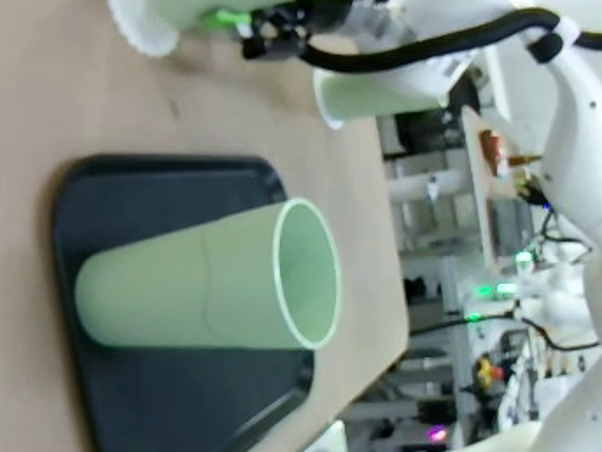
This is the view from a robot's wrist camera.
how long the pale mint-green cup at (251, 279) in real life
Answer in cm.
=> 17.0
Is the pale mint-green cup at (251, 279)'s width bigger than 3 cm?
=> yes
For this image, determine the depth of the black tray. Answer in cm.
=> 49.3
